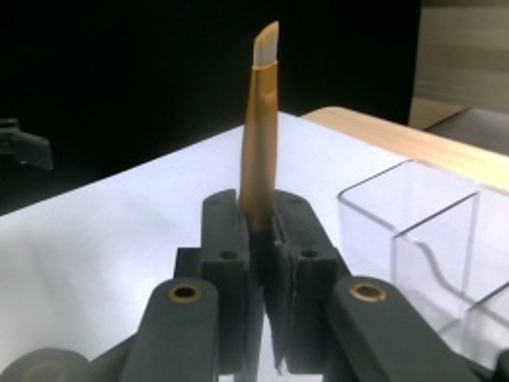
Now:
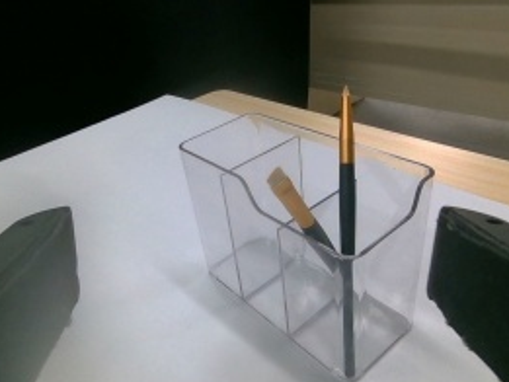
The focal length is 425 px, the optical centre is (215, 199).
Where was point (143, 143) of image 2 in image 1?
hidden
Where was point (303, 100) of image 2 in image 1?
[405, 113]
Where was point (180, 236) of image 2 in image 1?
hidden
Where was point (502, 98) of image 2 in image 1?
out of view
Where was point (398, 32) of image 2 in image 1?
out of view
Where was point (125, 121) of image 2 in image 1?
[235, 138]
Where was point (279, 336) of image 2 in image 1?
out of view
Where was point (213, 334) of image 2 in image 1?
out of view
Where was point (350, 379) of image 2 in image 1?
out of view
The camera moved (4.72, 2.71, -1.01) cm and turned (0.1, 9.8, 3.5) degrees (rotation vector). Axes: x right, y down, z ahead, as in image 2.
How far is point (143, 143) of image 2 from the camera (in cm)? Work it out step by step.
Same point in image 1: hidden, so can't triangulate
Depth ≈ 51.7 cm
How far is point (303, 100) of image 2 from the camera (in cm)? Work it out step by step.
Same point in image 1: (405, 113)
Lens distortion: small
Corrected for the turn = (405, 113) rotated by (-0.1, -9.8, -3.5) degrees = (318, 110)
Disparity in x = 318 − 303 = 15 px
Pixels from centre = 318 − 215 = 103 px
Depth = (focal length × move right − pixels from centre × move ahead) ÷ disparity = (425 × 4.72 − 103 × (-1.01)) ÷ 15 = (2006 − (-104.03)) ÷ 15 = 2110.03 ÷ 15 = 140.7 cm
